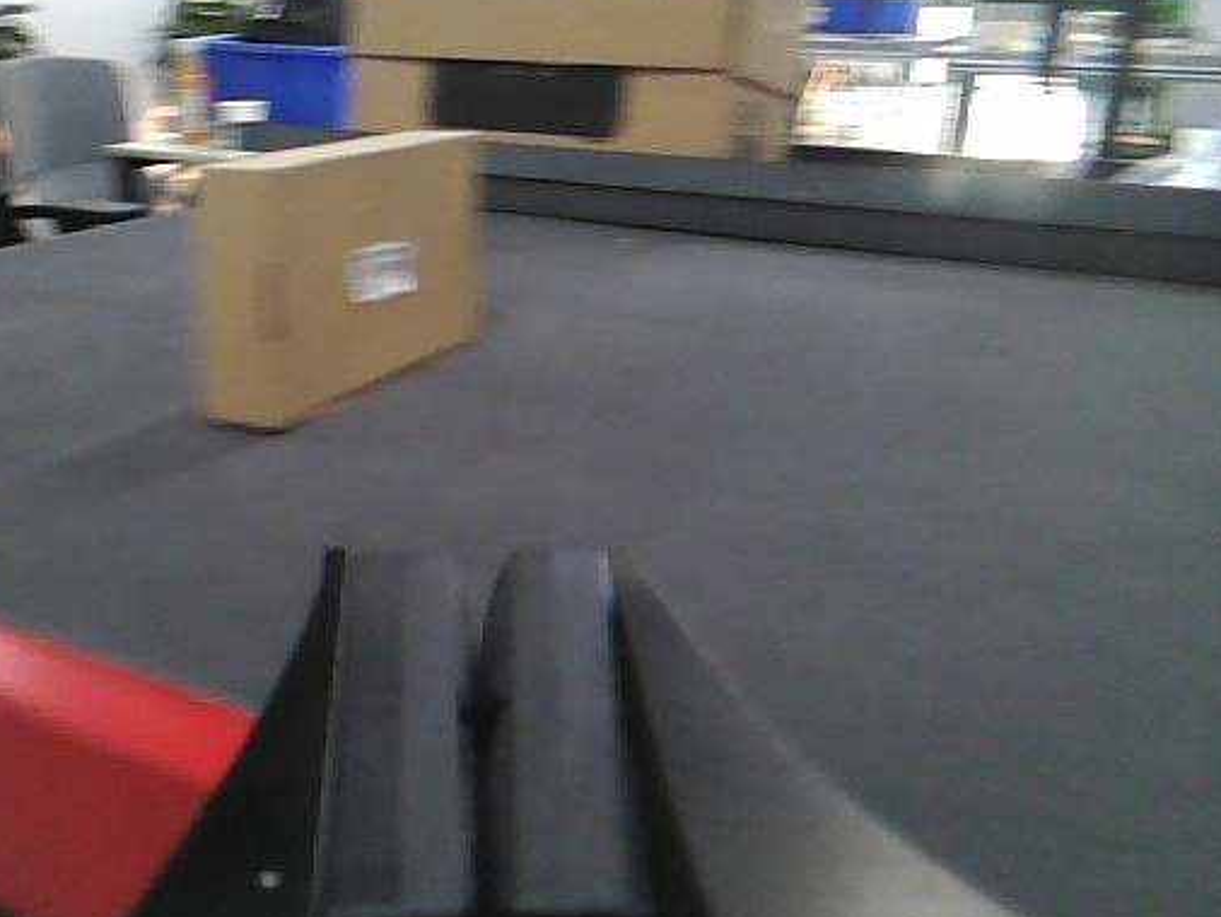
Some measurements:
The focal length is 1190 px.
Along the camera's viewing axis, the brown cardboard package at (667, 37) is 117.2 centimeters out.
Edge to edge, the brown cardboard box at (336, 249) spans 14.2 centimeters.
Between the brown cardboard box at (336, 249) and the brown cardboard package at (667, 37), the distance is 62.1 centimeters.
The camera sees the brown cardboard box at (336, 249) at a depth of 66.3 centimeters.
